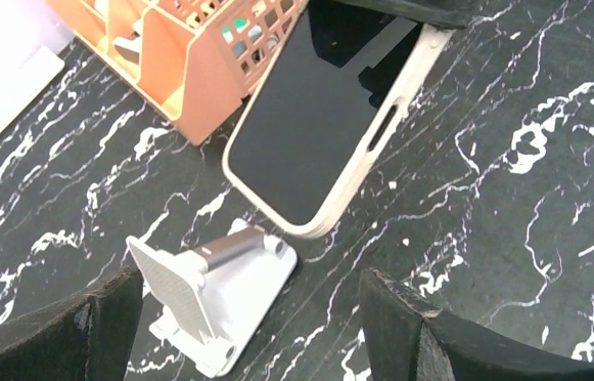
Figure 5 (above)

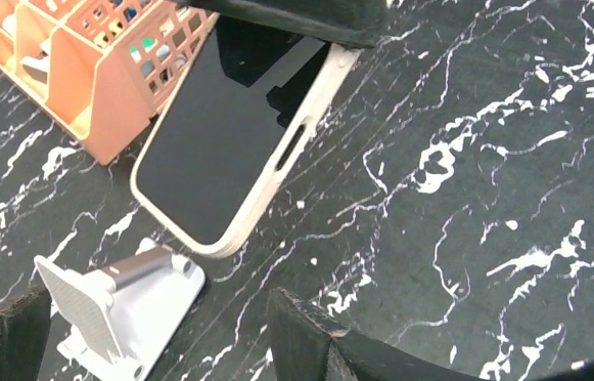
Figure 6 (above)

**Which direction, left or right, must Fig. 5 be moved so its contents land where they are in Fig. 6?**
left

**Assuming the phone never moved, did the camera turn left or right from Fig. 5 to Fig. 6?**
right

